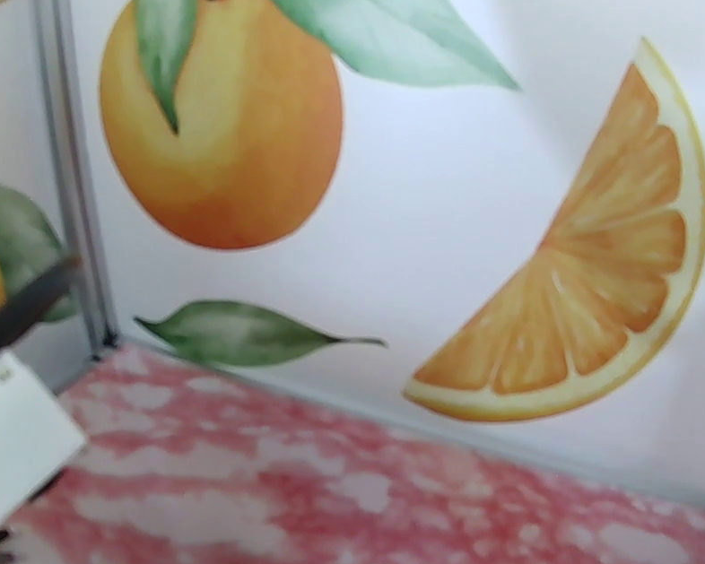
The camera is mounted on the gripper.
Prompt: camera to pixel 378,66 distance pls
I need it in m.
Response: 0.434m, roughly.

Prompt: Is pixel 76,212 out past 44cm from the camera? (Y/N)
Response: Y

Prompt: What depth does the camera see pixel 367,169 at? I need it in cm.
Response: It's roughly 47.6cm from the lens.

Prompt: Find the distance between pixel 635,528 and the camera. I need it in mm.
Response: It's 417mm away.

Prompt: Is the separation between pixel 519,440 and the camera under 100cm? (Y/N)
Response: Y

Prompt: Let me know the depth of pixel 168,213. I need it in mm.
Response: 587mm or so.

